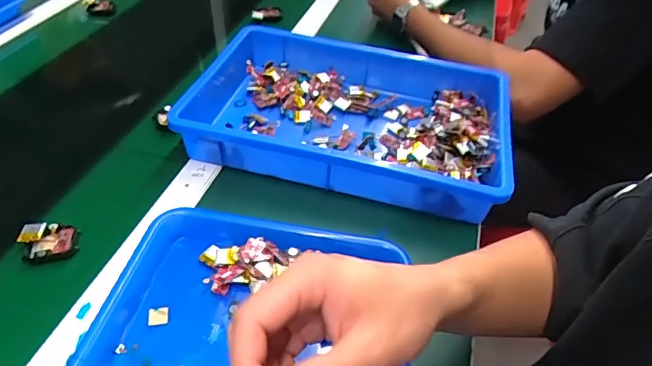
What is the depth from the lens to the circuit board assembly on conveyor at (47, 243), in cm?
46.0
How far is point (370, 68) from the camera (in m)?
0.573
